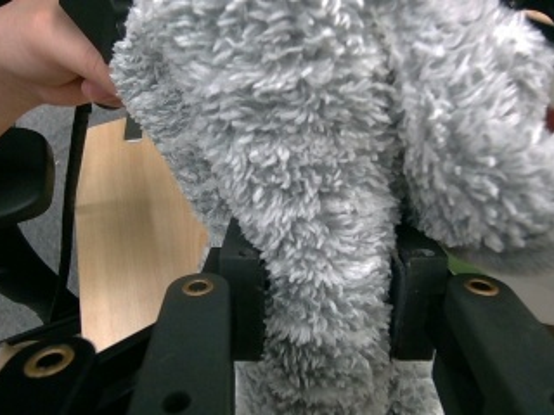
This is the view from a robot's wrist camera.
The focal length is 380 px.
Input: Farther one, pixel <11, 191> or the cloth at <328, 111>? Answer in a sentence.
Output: Comparing pixel <11, 191> with the cloth at <328, 111>, the object at greater depth is pixel <11, 191>.
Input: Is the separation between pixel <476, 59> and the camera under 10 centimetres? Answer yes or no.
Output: Yes
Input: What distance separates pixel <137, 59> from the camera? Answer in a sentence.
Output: Pixel <137, 59> appears at a camera distance of 8.1 centimetres.
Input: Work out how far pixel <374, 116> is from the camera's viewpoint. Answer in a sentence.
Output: Relative to the camera, pixel <374, 116> sits at a depth of 7.2 centimetres.
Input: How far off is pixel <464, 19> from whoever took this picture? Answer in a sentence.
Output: From the viewpoint of this photo, pixel <464, 19> is 6.4 centimetres away.
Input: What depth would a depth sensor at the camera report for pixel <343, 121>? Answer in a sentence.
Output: From the lens, pixel <343, 121> is about 7.2 centimetres away.
